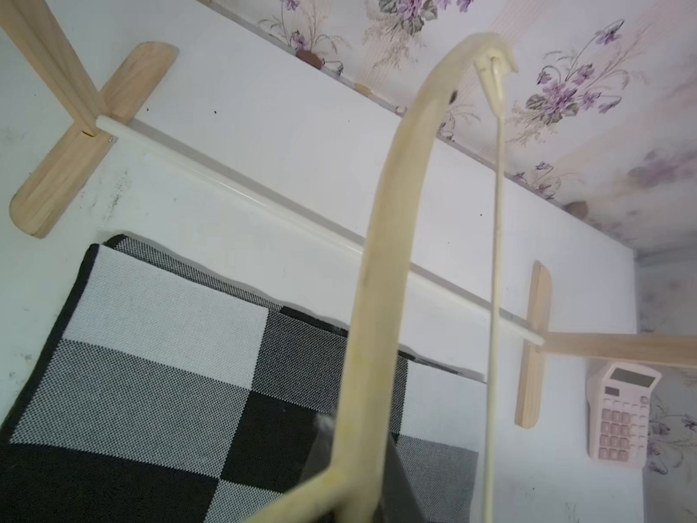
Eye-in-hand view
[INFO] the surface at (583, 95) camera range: 37.4 centimetres.
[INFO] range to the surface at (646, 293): 60.1 centimetres.
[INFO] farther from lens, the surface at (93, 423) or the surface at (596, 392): The surface at (596, 392).
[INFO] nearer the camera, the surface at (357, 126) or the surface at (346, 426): The surface at (346, 426).
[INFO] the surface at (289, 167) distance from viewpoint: 35.9 centimetres.
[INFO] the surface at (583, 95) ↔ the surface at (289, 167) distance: 39.1 centimetres.
